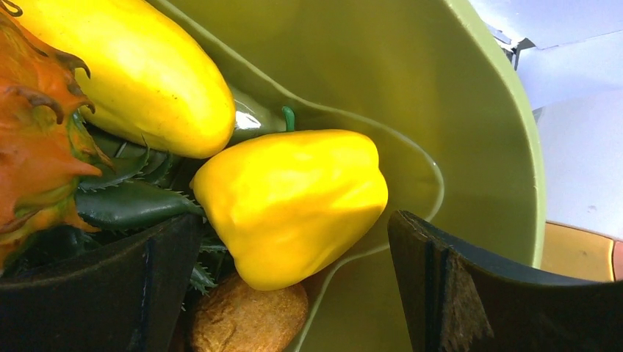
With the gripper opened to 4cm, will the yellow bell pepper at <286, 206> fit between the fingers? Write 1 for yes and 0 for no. 0
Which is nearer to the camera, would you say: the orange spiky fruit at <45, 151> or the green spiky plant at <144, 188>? The orange spiky fruit
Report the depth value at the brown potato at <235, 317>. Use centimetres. 16.7cm
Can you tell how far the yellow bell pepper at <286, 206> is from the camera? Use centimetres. 13.1cm
